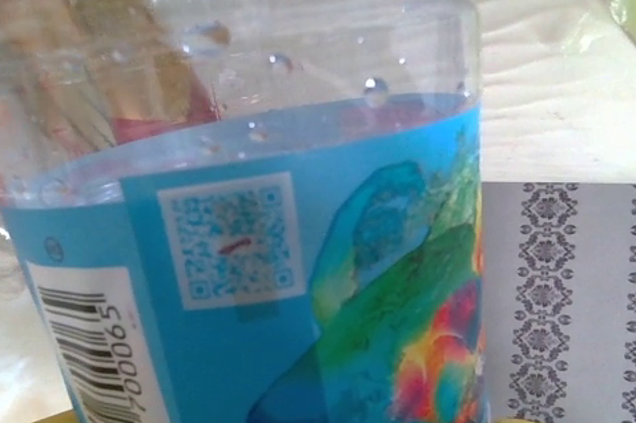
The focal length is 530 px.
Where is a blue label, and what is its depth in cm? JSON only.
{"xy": [262, 322], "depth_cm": 5.6}
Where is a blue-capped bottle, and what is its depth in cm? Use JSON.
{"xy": [224, 358], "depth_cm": 5.7}
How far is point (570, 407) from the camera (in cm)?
65.9
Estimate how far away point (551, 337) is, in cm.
68.4
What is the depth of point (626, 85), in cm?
23.4
